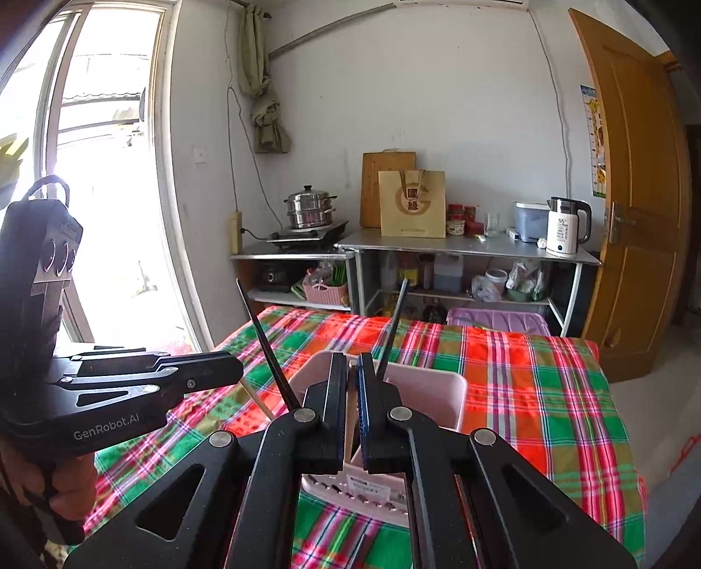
So how far away from us is the small cooktop in this picture, in centimeters? Digits only. 125.2
From the camera's point of view, which is nearer: the spot at (440, 345) or the spot at (274, 135)? spot at (440, 345)
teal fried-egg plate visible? no
Does this frame include the plaid cloth? yes
closest to cam between the white electric kettle and the spot at (402, 180)? white electric kettle
